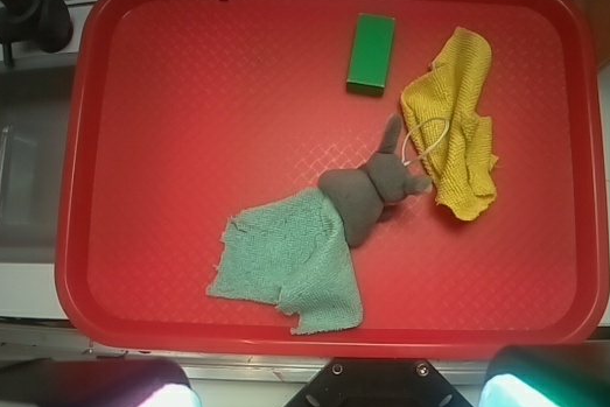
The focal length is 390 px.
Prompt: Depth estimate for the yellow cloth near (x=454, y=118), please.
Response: 26.9 cm.

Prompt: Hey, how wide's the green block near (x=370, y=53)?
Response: 2.9 cm.

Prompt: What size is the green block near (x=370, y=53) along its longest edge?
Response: 6.3 cm.

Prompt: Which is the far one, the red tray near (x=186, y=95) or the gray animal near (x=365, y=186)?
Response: The red tray.

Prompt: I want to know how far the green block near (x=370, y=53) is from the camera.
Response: 29.1 cm.

